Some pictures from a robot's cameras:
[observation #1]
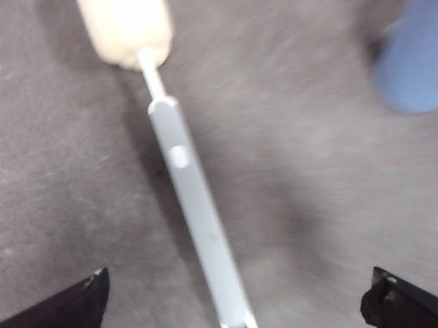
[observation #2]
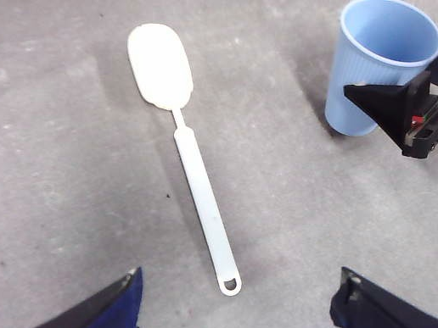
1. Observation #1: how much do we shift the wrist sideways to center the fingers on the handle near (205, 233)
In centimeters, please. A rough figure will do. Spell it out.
left: two centimetres
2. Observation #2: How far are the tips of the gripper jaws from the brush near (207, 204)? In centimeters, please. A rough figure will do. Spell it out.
twenty-four centimetres
